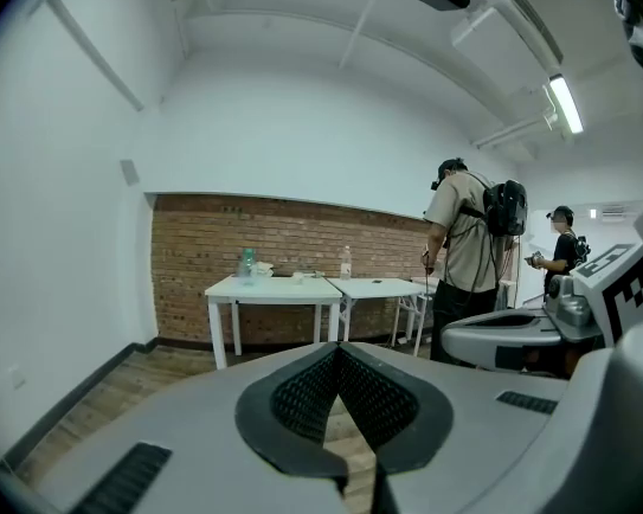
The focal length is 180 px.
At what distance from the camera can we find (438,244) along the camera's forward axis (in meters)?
0.912

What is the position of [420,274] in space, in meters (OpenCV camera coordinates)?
(1.159, 0.203, 1.901)

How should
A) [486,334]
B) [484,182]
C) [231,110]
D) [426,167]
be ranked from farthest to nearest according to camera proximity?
1. [426,167]
2. [231,110]
3. [484,182]
4. [486,334]

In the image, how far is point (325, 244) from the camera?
1640 mm

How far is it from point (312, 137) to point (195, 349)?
2.236 meters

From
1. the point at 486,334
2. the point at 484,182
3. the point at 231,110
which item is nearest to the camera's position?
the point at 486,334

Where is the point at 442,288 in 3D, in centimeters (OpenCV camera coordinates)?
(68.5, 18.1, 88.2)

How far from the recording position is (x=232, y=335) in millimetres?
1498

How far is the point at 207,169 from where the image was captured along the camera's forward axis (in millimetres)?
1256

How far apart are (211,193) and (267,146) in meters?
0.596

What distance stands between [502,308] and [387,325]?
58.55 inches

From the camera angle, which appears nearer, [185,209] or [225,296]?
[225,296]

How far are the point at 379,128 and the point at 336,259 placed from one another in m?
1.437

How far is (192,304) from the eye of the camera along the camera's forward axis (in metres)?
1.414

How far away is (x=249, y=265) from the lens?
1086mm

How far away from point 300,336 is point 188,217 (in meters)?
1.484

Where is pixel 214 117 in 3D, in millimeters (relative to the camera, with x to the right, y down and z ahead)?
(-948, -1198, 1221)

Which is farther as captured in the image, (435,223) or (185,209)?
(185,209)

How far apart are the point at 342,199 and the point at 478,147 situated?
8.529 ft

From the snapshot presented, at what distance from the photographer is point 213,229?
4.674 feet

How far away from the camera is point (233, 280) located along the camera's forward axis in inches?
49.09

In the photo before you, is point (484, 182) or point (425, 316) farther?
point (425, 316)

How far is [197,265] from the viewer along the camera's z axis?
1.409 m
